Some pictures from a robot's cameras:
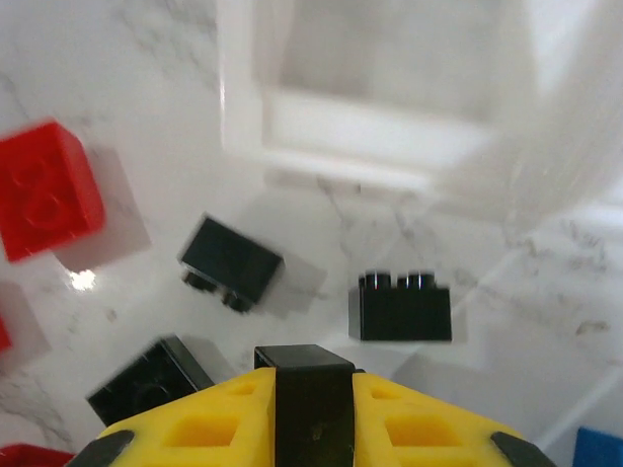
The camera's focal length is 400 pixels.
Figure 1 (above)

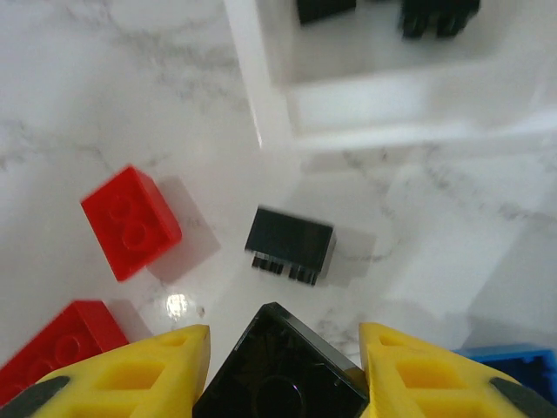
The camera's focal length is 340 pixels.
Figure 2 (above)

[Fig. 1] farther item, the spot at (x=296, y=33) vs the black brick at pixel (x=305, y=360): the spot at (x=296, y=33)
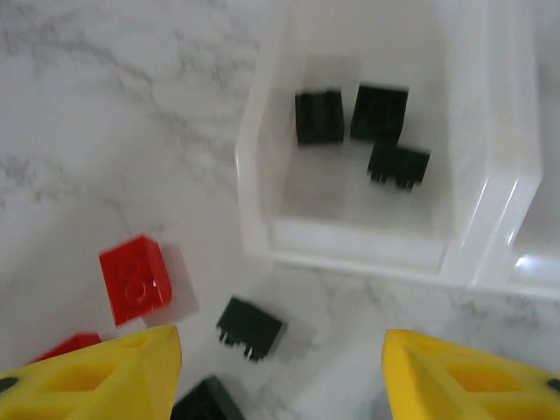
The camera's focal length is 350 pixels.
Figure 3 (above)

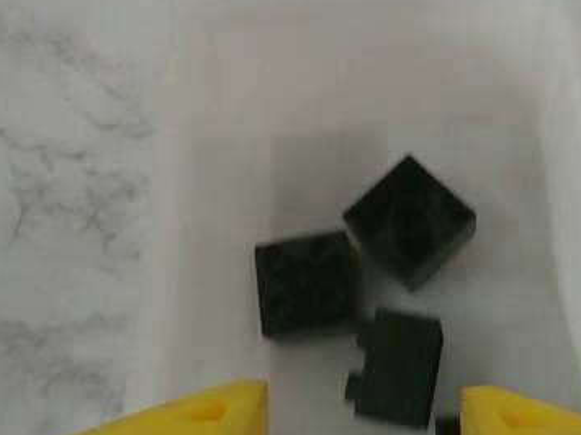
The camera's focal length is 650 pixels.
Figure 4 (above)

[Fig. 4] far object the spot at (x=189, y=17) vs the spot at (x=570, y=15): the spot at (x=189, y=17)
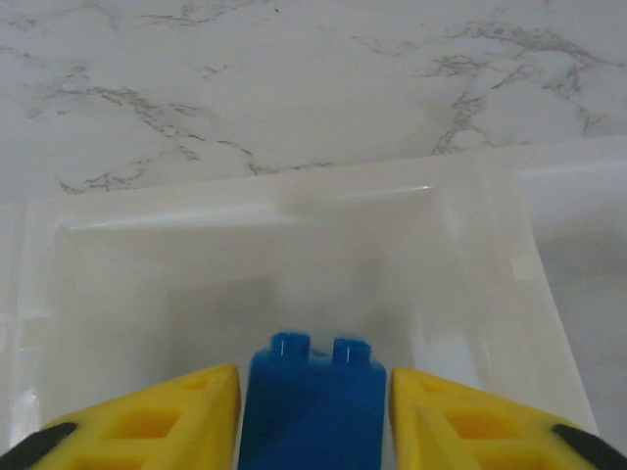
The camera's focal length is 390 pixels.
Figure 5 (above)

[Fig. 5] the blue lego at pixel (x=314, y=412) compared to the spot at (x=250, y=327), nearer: the blue lego at pixel (x=314, y=412)
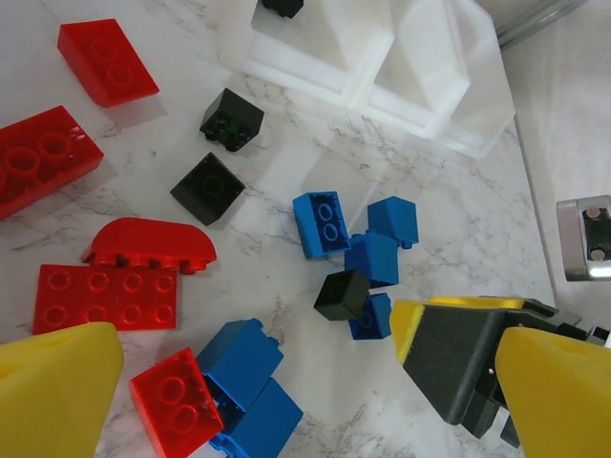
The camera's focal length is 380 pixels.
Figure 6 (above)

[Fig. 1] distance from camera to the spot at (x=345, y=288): 17 centimeters
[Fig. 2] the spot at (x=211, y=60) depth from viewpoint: 20 centimeters
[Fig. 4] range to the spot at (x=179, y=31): 19 centimeters
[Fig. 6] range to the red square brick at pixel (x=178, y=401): 19 centimeters
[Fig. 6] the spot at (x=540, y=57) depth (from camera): 70 centimeters
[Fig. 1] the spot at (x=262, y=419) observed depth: 7 centimeters
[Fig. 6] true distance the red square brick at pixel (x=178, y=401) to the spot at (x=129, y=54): 20 centimeters
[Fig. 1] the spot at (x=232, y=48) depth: 12 centimeters
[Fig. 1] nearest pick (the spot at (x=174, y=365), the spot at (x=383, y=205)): the spot at (x=174, y=365)
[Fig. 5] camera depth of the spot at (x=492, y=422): 7 centimeters
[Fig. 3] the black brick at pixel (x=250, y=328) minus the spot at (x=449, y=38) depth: -4 centimeters
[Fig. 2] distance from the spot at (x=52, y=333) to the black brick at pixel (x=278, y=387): 13 centimeters
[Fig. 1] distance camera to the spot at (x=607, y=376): 16 centimeters
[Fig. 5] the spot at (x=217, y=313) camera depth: 17 centimeters
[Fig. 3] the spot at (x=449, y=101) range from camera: 21 centimeters
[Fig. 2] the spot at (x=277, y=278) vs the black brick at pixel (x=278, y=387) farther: the spot at (x=277, y=278)
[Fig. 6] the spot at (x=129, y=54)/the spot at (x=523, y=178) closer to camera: the spot at (x=129, y=54)
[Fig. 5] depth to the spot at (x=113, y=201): 10 centimeters
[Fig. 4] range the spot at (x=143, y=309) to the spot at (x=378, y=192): 9 centimeters
